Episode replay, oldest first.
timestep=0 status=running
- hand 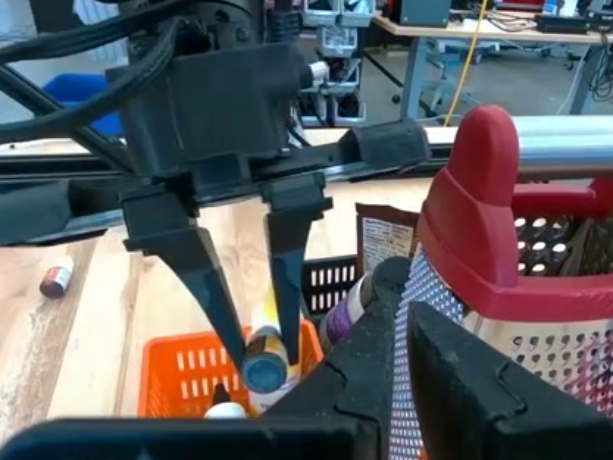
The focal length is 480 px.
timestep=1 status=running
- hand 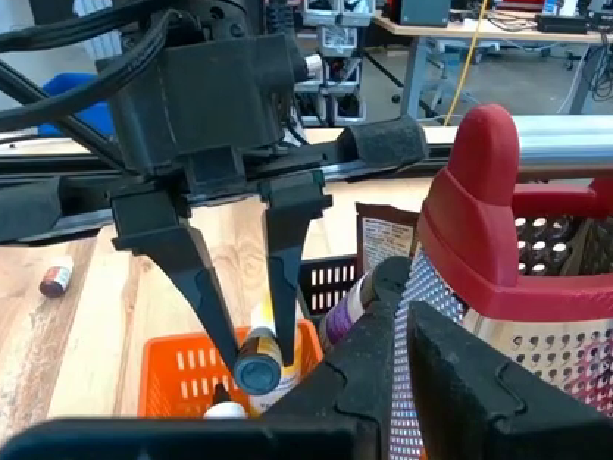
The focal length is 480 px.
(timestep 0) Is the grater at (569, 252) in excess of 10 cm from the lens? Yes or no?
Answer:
Yes.
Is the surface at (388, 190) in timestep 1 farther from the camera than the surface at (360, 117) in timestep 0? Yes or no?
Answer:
No.
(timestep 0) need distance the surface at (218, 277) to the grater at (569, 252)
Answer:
19.2 cm.
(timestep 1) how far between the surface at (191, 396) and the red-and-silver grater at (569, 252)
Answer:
26.5 cm.
